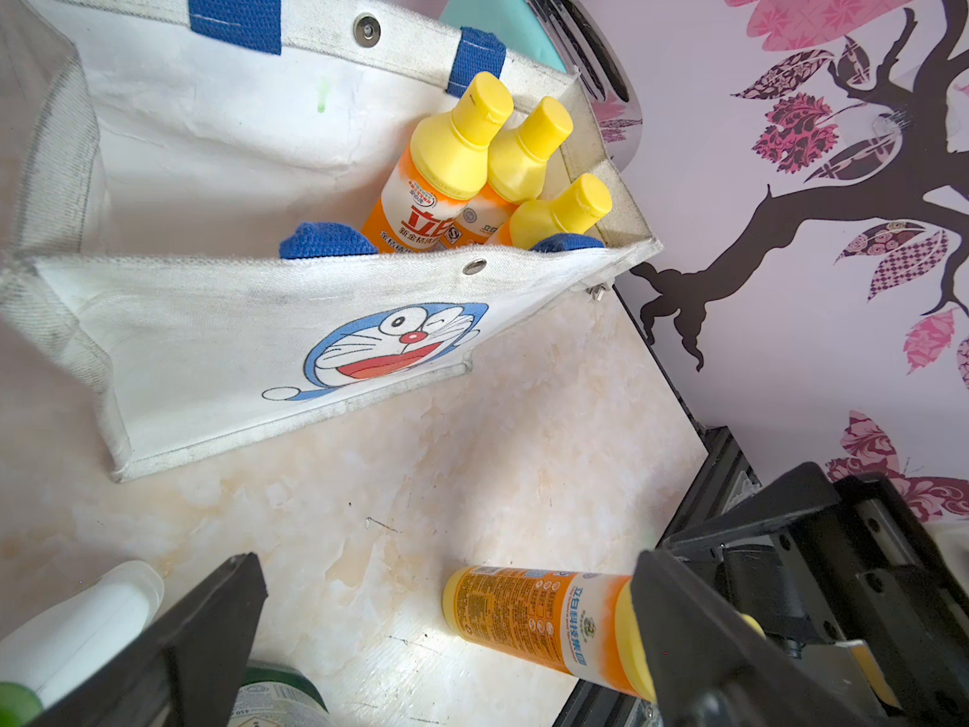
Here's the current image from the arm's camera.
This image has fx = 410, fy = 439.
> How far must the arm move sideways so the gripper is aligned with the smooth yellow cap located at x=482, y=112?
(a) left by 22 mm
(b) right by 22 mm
b
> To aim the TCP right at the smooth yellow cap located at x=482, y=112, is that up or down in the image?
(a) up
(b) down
a
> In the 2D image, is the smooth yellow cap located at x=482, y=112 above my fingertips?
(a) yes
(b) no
a
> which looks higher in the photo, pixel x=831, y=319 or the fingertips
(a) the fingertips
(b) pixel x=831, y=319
b
